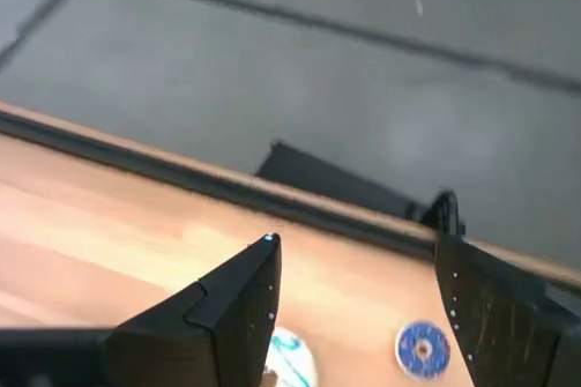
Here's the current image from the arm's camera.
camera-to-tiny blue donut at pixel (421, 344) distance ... 13.4 inches
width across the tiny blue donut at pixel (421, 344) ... 1.9 inches
